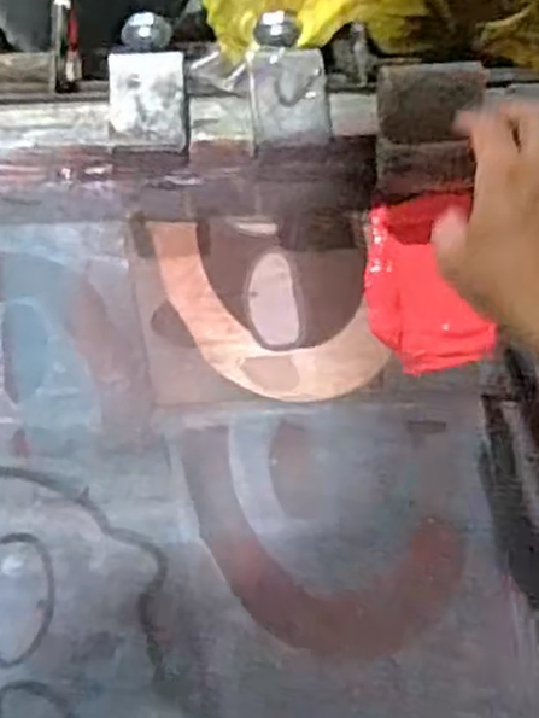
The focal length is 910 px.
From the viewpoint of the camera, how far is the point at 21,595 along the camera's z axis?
0.562 meters

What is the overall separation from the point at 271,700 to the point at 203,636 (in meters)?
0.054

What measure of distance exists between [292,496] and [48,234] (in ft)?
0.820

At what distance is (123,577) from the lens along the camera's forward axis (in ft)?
1.868

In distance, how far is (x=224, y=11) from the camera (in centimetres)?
72.3

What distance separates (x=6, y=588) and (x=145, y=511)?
9.5 centimetres

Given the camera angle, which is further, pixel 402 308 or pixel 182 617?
pixel 402 308

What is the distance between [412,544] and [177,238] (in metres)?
0.257

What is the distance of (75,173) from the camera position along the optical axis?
64.3 cm

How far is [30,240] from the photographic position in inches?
25.00

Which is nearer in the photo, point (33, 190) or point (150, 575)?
point (150, 575)

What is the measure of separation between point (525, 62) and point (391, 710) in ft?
1.625

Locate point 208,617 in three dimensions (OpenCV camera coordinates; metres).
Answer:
(-0.038, 0.157, 0.566)

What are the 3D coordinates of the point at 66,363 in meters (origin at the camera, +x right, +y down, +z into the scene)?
(-0.137, 0.003, 0.612)

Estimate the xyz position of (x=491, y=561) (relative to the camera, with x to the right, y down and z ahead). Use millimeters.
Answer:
(136, 124, 574)

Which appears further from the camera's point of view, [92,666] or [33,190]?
[33,190]

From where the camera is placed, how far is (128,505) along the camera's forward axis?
0.582 m

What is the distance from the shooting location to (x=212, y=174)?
0.653m

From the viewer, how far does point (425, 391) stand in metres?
0.605

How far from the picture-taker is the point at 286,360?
2.005 feet

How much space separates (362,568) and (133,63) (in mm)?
372
